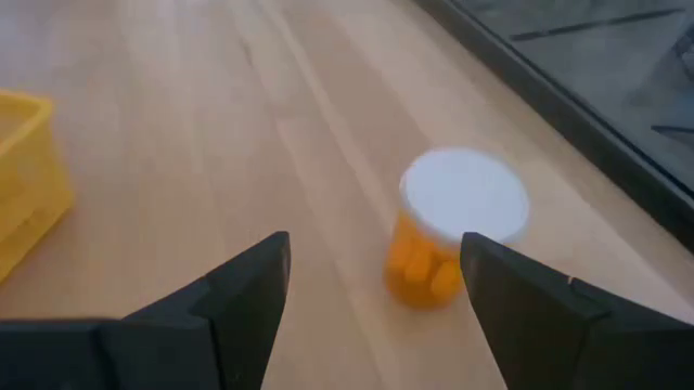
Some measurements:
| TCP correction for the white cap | right 35 millimeters, up 7 millimeters |
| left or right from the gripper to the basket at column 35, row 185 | left |
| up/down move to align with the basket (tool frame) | up 4 millimeters |
